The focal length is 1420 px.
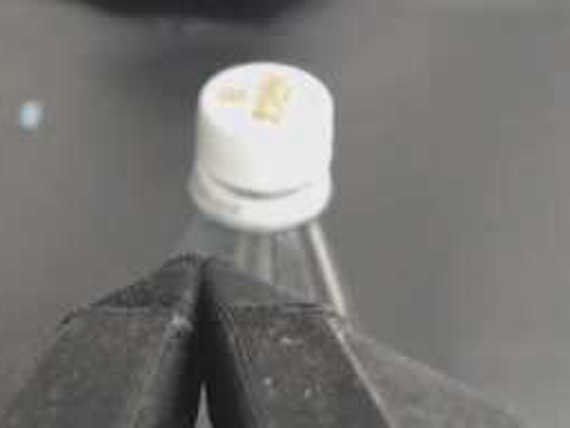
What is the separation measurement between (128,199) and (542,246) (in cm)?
13.9

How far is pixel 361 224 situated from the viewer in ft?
1.556

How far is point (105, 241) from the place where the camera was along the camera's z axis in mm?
459

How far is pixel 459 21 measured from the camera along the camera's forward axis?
0.604m

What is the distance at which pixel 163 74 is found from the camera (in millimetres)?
554

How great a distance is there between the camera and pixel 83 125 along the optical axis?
0.520 meters

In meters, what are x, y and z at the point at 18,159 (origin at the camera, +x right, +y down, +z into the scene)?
(-0.094, -0.019, 0.499)

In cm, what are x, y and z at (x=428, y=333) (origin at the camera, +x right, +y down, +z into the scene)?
(4.3, 3.6, 42.7)

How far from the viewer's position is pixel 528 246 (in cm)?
46.7

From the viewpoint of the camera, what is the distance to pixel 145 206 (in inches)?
18.81

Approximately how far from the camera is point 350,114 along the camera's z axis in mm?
533

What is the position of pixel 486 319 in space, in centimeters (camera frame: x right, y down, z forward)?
(6.1, 3.2, 43.4)

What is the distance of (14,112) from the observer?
527 mm
